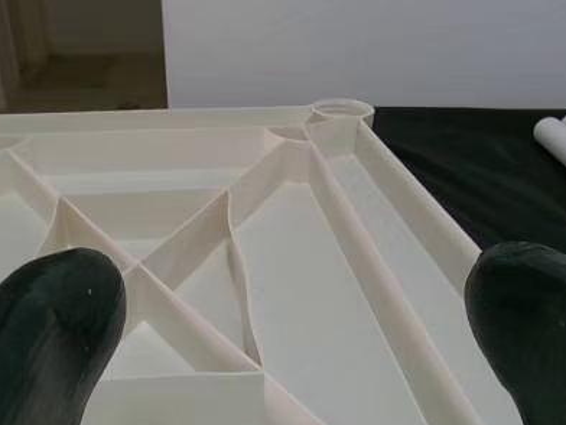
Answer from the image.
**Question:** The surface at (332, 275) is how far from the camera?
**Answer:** 30.4 cm

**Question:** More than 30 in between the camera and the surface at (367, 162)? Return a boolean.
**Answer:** false

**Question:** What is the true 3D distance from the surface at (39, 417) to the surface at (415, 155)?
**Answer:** 44.1 cm

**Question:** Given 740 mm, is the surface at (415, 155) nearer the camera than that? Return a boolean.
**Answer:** true

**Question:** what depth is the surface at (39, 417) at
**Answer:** 6.7 cm

